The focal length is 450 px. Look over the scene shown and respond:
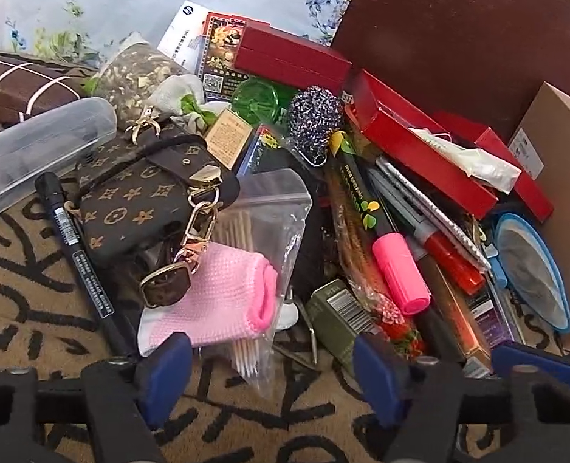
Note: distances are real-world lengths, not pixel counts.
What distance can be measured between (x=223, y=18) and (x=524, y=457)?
1.262ft

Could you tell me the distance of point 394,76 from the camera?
0.427 metres

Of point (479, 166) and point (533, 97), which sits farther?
point (533, 97)

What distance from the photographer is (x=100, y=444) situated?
6.5 centimetres

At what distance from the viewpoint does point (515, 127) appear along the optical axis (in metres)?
0.445

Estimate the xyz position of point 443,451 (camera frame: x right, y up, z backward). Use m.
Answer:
(0.026, -0.035, -0.063)

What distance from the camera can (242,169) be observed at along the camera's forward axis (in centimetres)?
27.6

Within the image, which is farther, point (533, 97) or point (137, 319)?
point (533, 97)

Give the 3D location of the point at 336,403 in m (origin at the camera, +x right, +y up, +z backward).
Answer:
(0.025, -0.082, -0.205)

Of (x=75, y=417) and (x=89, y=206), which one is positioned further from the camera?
(x=89, y=206)

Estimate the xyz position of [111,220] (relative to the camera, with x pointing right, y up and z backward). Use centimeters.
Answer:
(-7.5, 0.5, -18.5)

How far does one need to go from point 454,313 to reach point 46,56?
0.475 m

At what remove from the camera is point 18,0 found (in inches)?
15.23

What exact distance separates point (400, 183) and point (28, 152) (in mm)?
224

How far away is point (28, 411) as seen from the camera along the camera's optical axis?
0.071 meters

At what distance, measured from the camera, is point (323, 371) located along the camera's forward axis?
21.7 cm

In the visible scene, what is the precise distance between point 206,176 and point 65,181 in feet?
0.464

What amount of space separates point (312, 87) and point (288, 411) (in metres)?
0.209

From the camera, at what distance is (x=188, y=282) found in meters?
0.169

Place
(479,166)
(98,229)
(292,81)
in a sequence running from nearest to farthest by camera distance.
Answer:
(98,229) → (479,166) → (292,81)

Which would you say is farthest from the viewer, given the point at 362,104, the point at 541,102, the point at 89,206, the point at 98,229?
the point at 541,102

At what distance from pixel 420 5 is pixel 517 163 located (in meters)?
0.180

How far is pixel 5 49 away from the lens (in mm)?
422
